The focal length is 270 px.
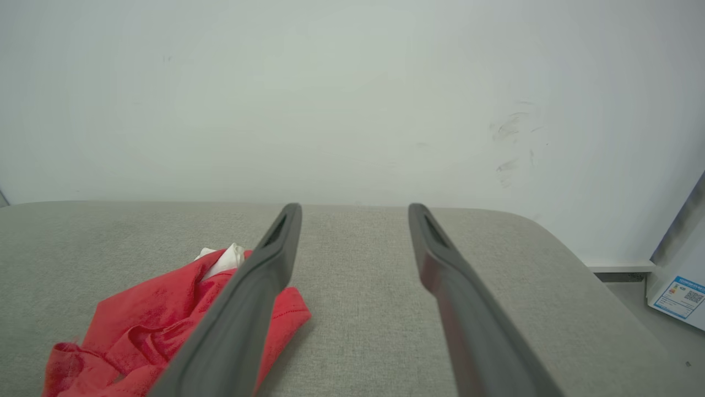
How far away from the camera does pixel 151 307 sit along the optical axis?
204 millimetres

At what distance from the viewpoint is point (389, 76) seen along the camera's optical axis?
55.6cm

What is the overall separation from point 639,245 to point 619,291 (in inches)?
6.07

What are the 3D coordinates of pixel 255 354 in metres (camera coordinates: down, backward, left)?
(0.040, -0.066, 0.024)

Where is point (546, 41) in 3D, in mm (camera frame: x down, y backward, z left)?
(-305, -516, -389)

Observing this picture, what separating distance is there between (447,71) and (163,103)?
24.60 inches

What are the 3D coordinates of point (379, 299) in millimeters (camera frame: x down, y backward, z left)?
(114, -296, -32)

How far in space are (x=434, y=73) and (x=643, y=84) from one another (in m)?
0.458

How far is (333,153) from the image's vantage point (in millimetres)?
633

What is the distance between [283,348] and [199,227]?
0.902 feet

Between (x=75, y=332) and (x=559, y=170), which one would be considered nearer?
(x=75, y=332)

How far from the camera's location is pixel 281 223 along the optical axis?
9.6 cm

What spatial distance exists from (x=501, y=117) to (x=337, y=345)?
0.572 meters

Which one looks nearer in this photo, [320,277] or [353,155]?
[320,277]

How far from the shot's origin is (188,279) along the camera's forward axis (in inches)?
8.67

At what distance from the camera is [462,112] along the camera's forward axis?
583 mm

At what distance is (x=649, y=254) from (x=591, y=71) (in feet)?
1.978

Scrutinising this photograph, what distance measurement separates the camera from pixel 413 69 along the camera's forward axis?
54.9cm

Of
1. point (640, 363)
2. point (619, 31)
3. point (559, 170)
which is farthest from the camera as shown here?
point (559, 170)

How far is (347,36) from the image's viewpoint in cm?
52.7

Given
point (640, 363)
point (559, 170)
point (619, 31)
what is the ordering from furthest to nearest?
1. point (559, 170)
2. point (619, 31)
3. point (640, 363)

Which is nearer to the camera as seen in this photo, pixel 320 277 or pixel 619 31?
pixel 320 277

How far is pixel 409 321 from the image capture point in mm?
273
